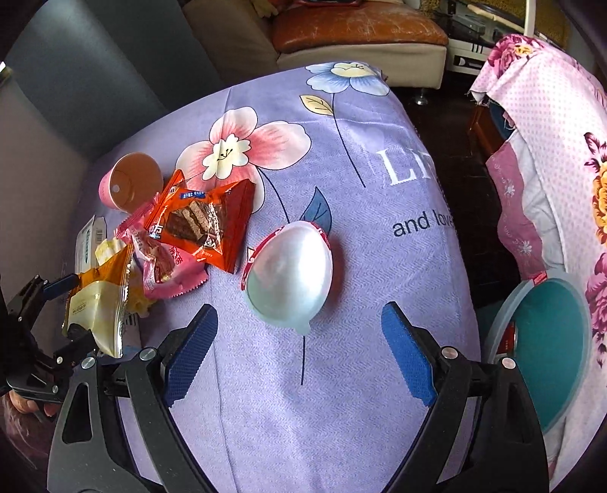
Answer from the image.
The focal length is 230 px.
So which is further, the white egg-shaped plastic cup @ x=290, y=273 or the surface at x=123, y=117?
[A] the white egg-shaped plastic cup @ x=290, y=273
[B] the surface at x=123, y=117
-> B
Can you tell how much farther the camera is from the surface at x=475, y=291 than from the surface at x=351, y=186?
[A] 37.6 cm
[B] 18.6 cm
[C] 76.0 cm
-> A
Camera-to-surface at x=181, y=333 range?
[A] 8.2 cm
[B] 4.5 cm
-> A
Need depth of the surface at x=197, y=273 from the camera.
[A] 18.2 cm
[B] 125.7 cm
[C] 66.0 cm
[D] 34.7 cm
-> A
